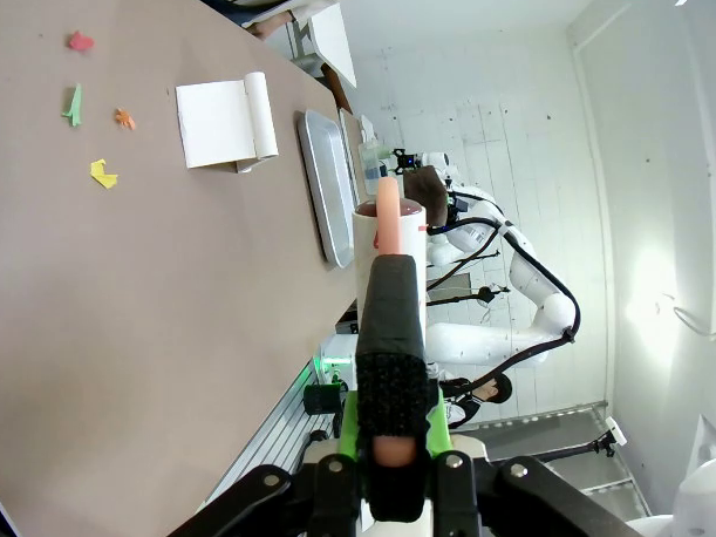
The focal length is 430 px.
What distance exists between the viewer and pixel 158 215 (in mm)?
398

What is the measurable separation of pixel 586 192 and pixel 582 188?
5.6cm

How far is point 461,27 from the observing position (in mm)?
3361

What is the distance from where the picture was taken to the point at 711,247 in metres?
1.809

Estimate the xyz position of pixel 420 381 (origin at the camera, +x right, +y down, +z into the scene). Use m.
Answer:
(0.017, 0.030, 0.110)

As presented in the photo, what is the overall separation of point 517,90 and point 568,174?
2.975ft

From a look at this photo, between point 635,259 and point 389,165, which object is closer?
point 389,165

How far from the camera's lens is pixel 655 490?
2469mm

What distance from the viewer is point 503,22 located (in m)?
3.232

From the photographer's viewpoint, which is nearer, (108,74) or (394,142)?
(108,74)

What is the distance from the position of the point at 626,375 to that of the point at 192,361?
3996 mm

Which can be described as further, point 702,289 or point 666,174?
point 666,174

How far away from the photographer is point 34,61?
23.8cm

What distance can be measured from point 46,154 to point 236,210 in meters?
0.315

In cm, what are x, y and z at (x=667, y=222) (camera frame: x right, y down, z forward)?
(207.0, -32.1, 231.5)

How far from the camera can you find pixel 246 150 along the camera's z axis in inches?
19.16

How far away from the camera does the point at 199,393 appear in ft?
1.363
